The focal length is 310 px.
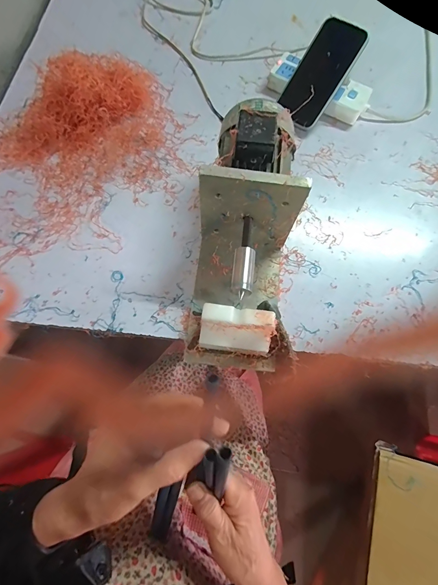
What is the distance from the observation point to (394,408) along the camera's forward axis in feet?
3.422

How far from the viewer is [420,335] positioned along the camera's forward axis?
1.310 feet

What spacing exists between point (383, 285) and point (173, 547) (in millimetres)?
406

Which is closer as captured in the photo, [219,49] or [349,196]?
[349,196]

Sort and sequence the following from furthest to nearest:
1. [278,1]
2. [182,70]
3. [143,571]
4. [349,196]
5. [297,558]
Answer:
[297,558] > [278,1] > [182,70] > [349,196] > [143,571]

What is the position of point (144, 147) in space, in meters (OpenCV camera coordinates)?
(-0.117, -0.228, 0.483)

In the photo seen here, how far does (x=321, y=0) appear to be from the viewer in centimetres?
63.4

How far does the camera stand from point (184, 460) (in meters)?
0.226

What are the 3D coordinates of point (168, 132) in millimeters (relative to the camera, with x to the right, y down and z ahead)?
(-82, -260, 498)

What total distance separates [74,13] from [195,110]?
34.7 cm

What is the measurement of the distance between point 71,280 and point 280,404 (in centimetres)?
88.6

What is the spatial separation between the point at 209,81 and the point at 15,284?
458mm

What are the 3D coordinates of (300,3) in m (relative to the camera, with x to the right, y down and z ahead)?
(0.168, -0.596, 0.628)

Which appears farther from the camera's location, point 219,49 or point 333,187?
point 219,49

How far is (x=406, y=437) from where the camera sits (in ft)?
3.369

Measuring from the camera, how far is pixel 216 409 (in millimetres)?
547

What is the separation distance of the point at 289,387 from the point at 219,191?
90.2 cm

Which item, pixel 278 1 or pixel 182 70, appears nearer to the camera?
pixel 182 70

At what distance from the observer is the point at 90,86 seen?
45.2 cm

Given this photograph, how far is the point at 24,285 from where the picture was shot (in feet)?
1.321

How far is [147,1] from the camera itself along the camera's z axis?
604mm

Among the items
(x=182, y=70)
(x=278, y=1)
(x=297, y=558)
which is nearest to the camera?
(x=182, y=70)

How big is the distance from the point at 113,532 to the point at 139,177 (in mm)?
455
